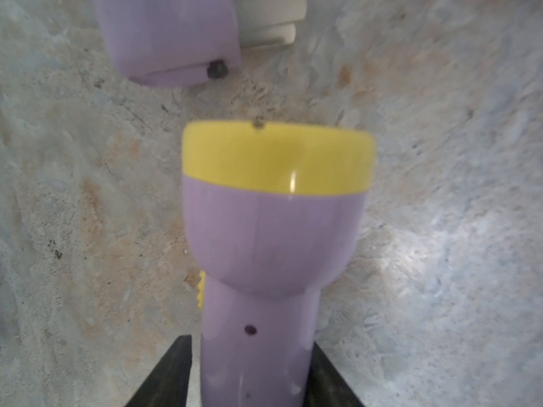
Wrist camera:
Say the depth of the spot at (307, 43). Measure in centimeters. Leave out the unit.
7.4
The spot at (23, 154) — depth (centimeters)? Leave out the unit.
10.2
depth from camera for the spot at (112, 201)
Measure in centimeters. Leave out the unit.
9.8
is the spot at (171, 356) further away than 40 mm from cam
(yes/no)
yes
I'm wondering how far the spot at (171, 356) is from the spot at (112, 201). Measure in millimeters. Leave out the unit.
68
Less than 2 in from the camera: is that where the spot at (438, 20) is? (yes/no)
no
